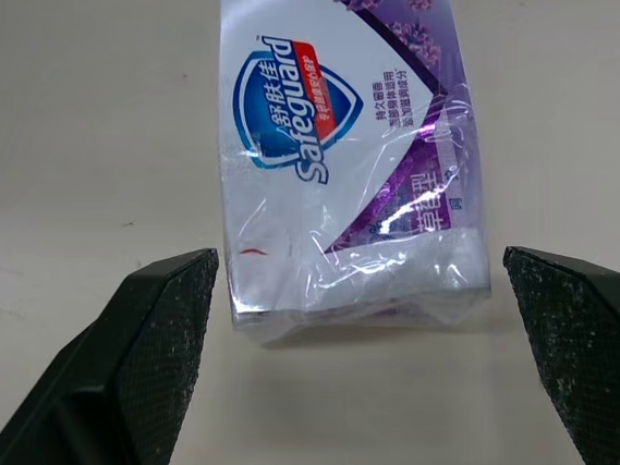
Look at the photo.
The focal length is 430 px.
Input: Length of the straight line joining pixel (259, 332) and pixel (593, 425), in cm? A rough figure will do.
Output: It comes to 7 cm.
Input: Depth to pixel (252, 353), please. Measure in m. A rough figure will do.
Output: Estimated at 0.11 m.
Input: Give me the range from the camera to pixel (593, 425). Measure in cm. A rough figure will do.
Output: About 7 cm.
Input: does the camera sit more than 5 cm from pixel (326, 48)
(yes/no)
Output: yes
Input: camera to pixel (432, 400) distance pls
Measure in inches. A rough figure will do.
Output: Somewhere near 4 in.
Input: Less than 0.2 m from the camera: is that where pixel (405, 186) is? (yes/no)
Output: yes
